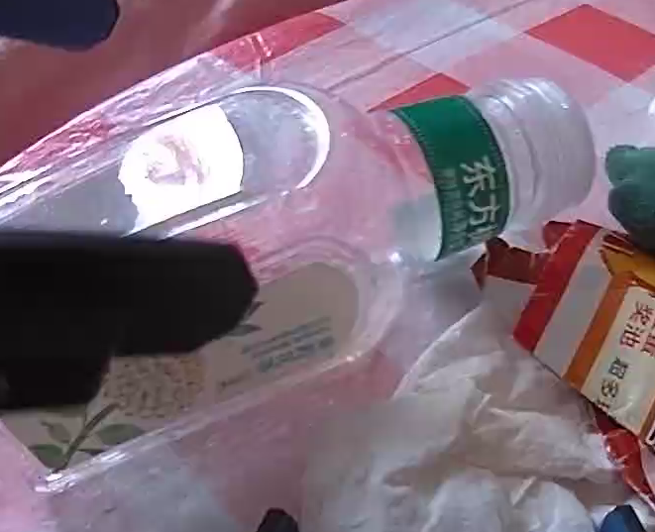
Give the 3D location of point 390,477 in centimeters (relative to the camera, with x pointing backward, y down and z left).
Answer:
(-10.3, 3.7, -1.1)

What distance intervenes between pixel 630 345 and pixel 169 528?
113 millimetres

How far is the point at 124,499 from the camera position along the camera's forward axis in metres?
0.130

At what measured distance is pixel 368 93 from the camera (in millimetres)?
228

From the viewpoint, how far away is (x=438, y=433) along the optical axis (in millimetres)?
107

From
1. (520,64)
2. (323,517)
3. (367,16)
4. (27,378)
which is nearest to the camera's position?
(27,378)

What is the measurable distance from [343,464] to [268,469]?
2.9 centimetres

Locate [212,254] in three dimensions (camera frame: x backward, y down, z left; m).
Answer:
(-0.076, -0.002, 0.014)

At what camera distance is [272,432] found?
137mm

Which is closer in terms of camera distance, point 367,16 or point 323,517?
point 323,517

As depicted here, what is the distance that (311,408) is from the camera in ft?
0.458

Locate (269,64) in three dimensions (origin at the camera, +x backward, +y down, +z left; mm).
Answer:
(-249, -85, 27)

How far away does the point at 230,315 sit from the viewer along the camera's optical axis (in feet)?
0.263

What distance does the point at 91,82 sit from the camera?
0.831 ft

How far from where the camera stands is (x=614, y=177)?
156 millimetres

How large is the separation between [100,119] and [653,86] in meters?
0.228

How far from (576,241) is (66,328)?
12.3 cm

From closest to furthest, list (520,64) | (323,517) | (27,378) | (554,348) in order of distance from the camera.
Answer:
(27,378) < (323,517) < (554,348) < (520,64)

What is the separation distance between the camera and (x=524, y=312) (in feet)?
0.460

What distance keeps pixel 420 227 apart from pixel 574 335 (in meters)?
0.044

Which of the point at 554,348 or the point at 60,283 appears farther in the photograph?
the point at 554,348

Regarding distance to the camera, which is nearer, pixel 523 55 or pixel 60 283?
pixel 60 283

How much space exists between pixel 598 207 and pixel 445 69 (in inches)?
3.67
